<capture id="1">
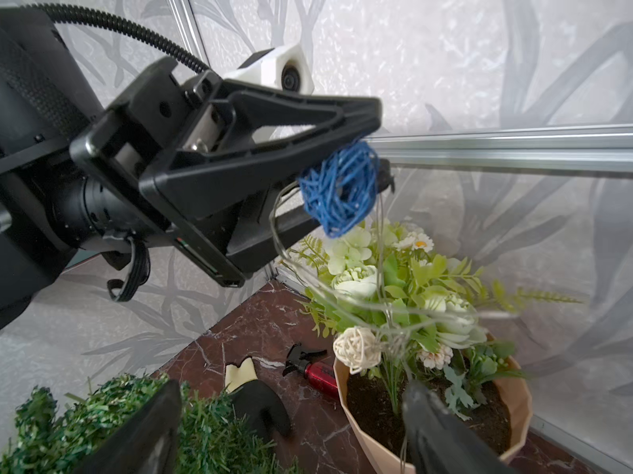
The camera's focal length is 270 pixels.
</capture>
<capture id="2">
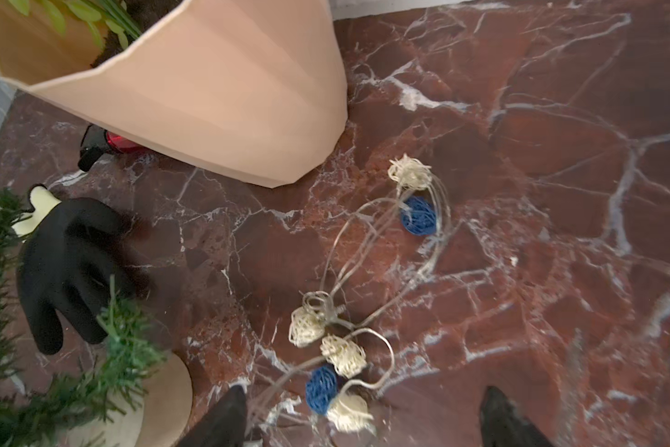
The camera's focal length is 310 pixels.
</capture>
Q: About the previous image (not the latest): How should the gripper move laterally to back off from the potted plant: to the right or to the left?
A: Left.
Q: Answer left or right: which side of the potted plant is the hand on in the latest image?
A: Right.
